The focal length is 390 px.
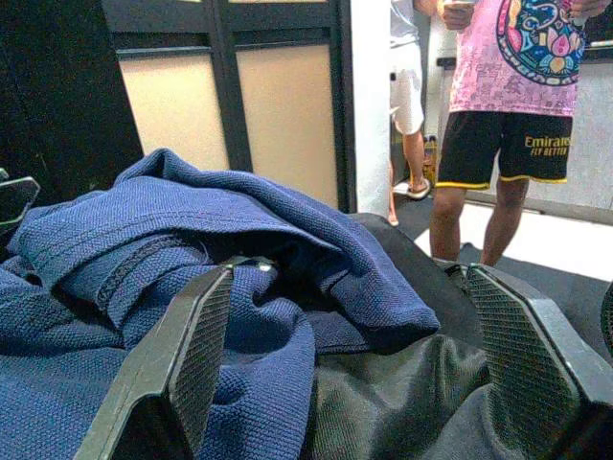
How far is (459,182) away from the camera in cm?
105.2

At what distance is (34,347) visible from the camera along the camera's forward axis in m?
0.14

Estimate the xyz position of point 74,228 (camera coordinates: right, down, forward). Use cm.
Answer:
(-8.4, 0.1, 13.9)

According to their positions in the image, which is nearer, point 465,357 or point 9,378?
point 9,378

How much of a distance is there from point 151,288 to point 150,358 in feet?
0.21

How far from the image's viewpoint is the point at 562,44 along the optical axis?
3.067ft

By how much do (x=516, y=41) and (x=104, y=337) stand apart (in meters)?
1.12

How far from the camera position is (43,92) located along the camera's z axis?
0.32 m

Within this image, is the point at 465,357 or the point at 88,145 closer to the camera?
the point at 465,357

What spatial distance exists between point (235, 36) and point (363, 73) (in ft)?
1.17

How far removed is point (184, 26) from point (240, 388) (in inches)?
30.61

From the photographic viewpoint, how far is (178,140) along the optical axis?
777 millimetres

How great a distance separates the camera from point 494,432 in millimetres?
136

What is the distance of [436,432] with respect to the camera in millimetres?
140

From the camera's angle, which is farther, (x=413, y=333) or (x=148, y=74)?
(x=148, y=74)

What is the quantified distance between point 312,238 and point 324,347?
0.157ft

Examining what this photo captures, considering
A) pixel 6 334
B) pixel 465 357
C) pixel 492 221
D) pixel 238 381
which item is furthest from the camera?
pixel 492 221

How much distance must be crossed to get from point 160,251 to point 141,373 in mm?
72

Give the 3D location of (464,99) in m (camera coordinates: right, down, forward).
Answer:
(0.419, -0.337, 1.034)

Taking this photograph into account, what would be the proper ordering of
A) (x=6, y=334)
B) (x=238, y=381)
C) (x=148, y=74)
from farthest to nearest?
1. (x=148, y=74)
2. (x=6, y=334)
3. (x=238, y=381)

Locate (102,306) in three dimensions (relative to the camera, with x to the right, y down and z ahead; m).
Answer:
(-0.069, 0.027, 0.130)

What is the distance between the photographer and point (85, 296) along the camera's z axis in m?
0.14

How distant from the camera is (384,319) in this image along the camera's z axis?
169 millimetres
